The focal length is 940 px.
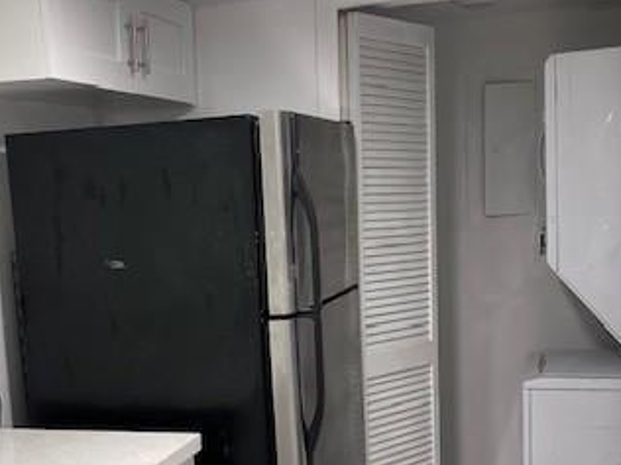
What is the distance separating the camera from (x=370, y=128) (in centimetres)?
297

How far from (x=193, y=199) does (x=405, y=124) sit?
1.10 meters

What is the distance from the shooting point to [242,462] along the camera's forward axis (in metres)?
2.22

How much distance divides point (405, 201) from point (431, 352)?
522mm

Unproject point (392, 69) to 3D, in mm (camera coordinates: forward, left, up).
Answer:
(3065, -252, 508)

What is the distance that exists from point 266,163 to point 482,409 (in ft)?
6.55

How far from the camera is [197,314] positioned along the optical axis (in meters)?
2.22

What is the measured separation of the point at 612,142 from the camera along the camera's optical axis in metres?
2.96

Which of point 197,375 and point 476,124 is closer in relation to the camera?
point 197,375

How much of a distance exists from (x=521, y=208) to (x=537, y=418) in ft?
3.02

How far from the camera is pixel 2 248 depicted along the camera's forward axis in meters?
2.48

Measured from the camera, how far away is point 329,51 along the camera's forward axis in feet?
9.57

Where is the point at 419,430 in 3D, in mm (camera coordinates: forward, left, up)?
(3160, -366, -668)

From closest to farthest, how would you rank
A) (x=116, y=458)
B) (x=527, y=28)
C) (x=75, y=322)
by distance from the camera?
(x=116, y=458) < (x=75, y=322) < (x=527, y=28)

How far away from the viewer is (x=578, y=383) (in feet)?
9.98

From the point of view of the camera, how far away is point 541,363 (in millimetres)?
3338

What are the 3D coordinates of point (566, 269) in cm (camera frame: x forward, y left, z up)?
(298, -79, -12)

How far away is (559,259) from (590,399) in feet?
1.52

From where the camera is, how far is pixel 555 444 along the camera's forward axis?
307 centimetres

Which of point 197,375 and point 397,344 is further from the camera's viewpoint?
point 397,344

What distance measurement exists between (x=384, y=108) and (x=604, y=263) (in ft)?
2.71

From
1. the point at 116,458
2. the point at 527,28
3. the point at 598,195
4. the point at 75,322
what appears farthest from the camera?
the point at 527,28

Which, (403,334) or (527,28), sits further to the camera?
(527,28)
